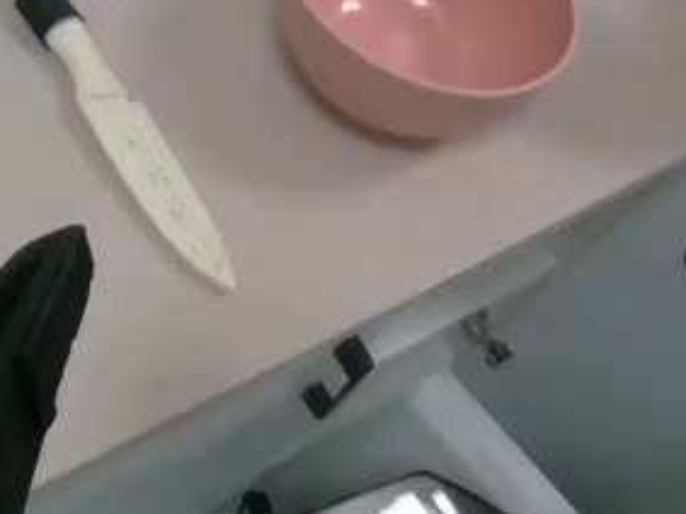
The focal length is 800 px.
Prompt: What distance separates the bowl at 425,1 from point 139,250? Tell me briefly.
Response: Roughly 0.215 m in a straight line.

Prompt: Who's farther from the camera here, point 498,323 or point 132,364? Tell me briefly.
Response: The more distant is point 498,323.

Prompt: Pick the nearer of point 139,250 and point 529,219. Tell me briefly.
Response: That's point 139,250.

